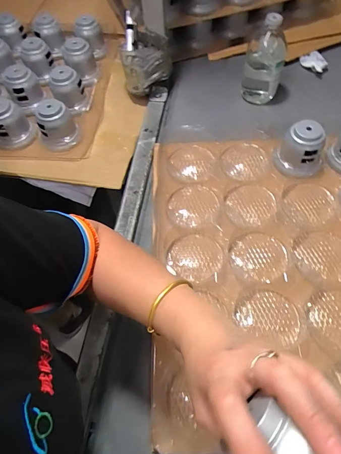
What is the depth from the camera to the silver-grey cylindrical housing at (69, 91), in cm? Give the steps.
Edge pixels: (57, 66), (78, 112)
Physical size across the view ≈ 11.0 cm
Size in the image = √((78 − 57)² + (112 − 66)²) = 51 px
Focal length ≈ 320 px
Distance from the camera = focal length × physical size / size in the image = 320 × 11.0 / 51 = 69.0 cm
